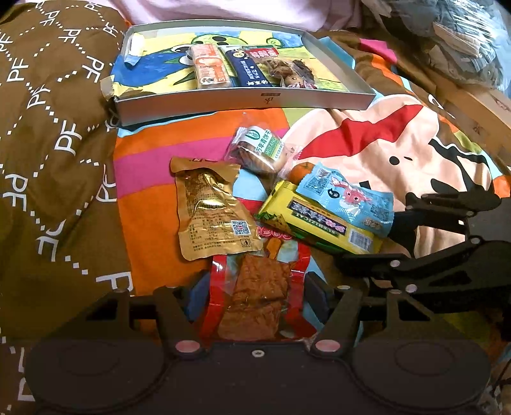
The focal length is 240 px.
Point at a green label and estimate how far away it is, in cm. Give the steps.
Position in the image: (261, 149)
Opposite edges: (245, 131), (281, 152)
Size in the image = √((281 − 245)² + (152 − 131)²) = 42 px
Real size ≈ 4.1 cm
Distance = focal length × real size / size in the image = 240 × 4.1 / 42 = 23.4 cm
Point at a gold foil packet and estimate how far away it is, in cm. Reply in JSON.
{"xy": [209, 210], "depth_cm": 18.4}
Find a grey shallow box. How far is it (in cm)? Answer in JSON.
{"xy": [243, 101], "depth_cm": 24.4}
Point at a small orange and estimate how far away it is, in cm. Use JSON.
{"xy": [301, 170], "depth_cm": 22.2}
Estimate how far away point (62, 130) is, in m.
0.145
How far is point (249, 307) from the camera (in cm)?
13.8
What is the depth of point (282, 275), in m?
0.159
